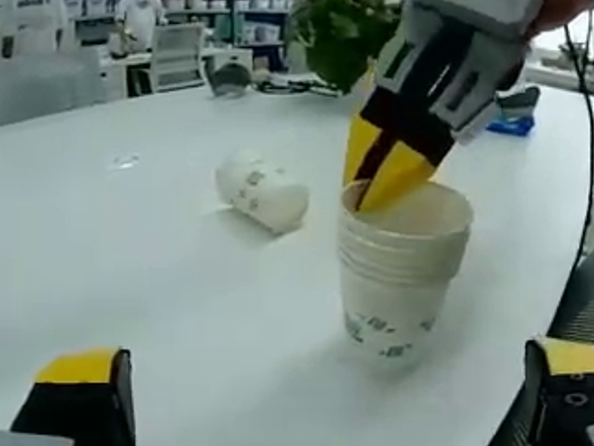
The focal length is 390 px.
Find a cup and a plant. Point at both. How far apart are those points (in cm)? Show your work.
Cup: pixel (401, 251), depth ≈ 18.0 cm
Plant: pixel (344, 28), depth ≈ 82.4 cm
Difference in the image plane ≈ 34.2 cm
Depth difference = 82.4 - 18.0 = 64.4 cm
Distance = √(difference in the image plane² + depth difference²) = √(34.2² + 64.4²) = 72.9 cm
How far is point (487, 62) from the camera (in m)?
0.20
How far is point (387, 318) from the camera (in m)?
0.20
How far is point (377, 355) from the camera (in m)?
0.22
